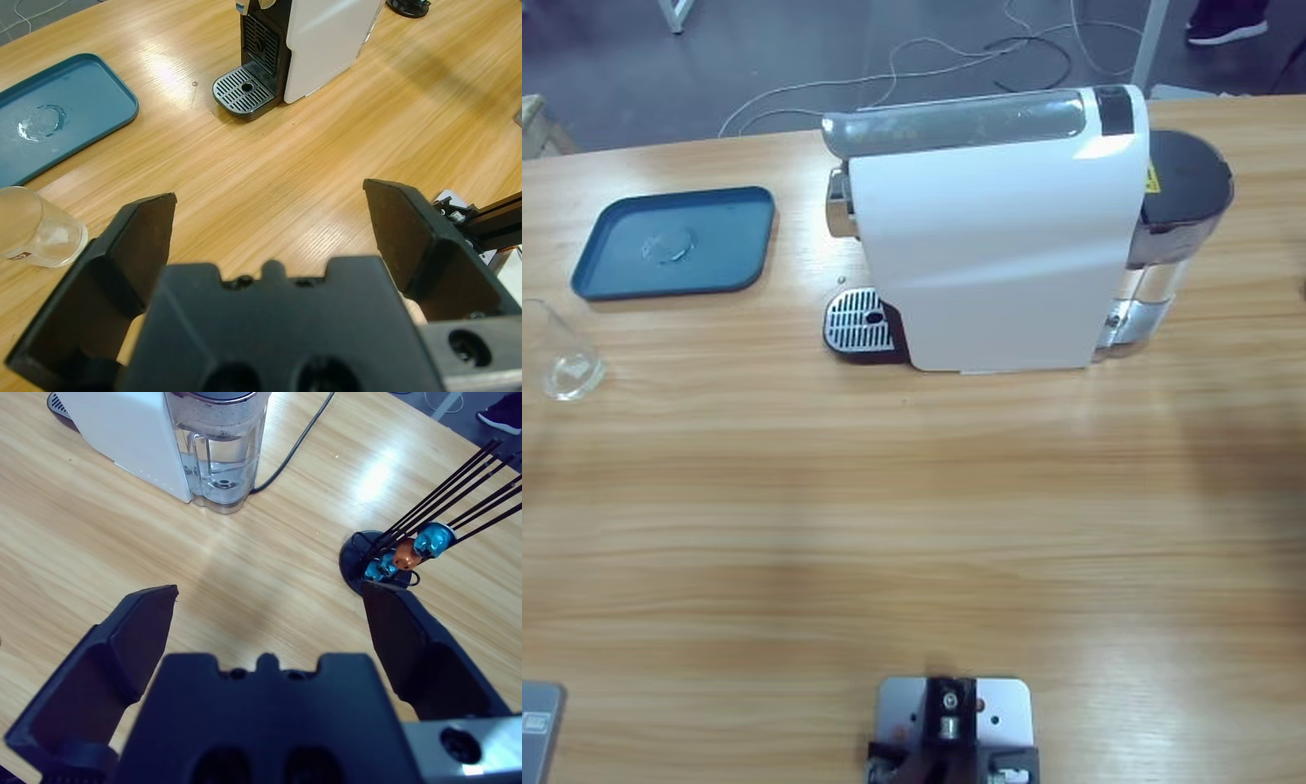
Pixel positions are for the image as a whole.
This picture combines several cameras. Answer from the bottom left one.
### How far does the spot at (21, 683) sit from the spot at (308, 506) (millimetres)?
It comes to 434 mm.

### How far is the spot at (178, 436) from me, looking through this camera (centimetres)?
Close to 24.1 cm.

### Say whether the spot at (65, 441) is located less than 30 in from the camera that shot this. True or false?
True.

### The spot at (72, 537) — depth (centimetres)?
It's roughly 31.5 cm from the lens.

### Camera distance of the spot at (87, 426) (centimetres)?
That's 29.9 cm.

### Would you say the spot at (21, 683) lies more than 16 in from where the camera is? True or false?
False.

